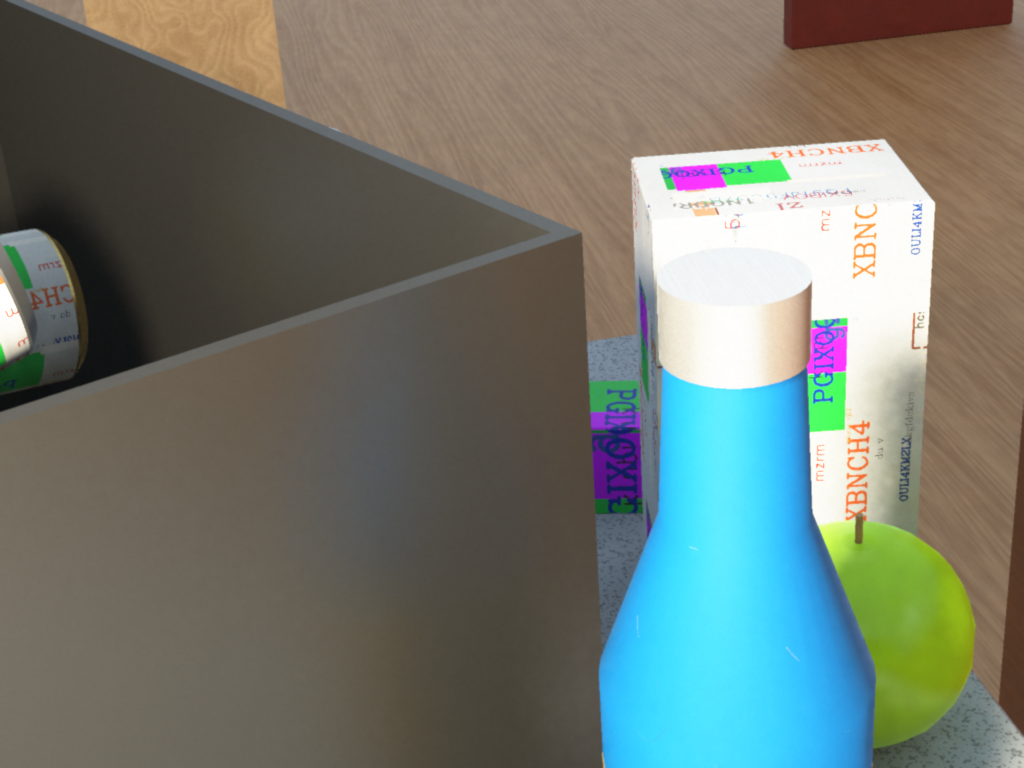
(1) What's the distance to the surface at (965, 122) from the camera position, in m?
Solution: 3.13 m
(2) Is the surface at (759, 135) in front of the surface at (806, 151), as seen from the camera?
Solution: nope
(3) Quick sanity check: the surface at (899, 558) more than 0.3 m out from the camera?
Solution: yep
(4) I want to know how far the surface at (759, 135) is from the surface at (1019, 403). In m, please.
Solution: 1.16 m
